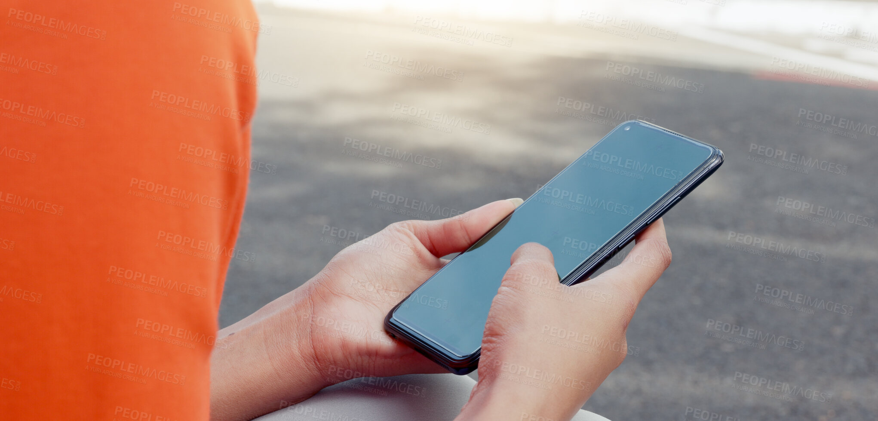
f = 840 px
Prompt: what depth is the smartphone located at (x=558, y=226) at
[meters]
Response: 0.378 meters

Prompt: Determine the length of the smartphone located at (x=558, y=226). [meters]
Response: 0.158 meters

